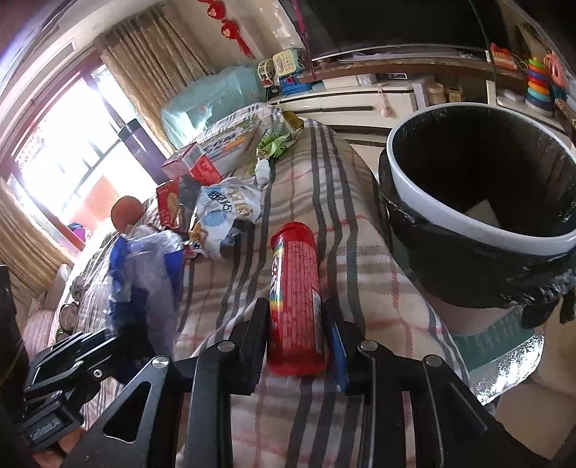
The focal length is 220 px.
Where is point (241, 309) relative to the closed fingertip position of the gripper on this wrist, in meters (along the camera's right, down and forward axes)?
(-0.037, 0.007, 0.017)

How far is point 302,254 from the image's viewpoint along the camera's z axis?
0.405 ft

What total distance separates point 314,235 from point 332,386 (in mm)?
104

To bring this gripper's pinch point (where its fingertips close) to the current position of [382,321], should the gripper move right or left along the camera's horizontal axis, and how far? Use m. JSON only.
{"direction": "right", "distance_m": 0.046}

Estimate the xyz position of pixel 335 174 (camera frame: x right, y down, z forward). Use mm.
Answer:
(39, -66, 190)

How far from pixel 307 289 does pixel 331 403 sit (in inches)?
2.38

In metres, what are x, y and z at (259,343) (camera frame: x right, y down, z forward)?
(-0.013, 0.039, 0.083)

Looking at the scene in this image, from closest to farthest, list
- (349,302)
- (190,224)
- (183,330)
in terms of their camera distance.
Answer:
(349,302) → (183,330) → (190,224)

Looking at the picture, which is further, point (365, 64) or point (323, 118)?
point (323, 118)

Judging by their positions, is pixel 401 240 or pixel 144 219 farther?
pixel 144 219

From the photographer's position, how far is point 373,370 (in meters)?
0.062

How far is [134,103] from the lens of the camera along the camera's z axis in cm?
143.7

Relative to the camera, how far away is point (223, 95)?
1.366 metres

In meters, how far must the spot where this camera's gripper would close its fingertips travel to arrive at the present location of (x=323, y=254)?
0.042

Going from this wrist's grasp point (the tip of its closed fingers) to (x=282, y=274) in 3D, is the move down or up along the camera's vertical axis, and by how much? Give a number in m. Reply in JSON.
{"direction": "up", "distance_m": 0.022}

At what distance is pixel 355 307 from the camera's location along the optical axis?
115mm

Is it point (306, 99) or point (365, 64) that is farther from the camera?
point (306, 99)

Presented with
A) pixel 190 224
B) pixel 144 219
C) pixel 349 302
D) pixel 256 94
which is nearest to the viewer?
pixel 349 302

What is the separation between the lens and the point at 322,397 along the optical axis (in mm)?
92

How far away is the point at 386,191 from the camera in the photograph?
0.505 feet

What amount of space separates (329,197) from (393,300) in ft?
0.312

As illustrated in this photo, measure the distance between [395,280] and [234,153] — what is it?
11.09 inches

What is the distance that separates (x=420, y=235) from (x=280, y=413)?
0.131 metres

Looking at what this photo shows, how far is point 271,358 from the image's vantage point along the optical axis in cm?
9.2

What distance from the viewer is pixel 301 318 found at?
0.318 feet

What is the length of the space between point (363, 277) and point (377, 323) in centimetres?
2.9

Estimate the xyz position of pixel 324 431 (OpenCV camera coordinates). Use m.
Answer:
(0.016, 0.090, 0.080)
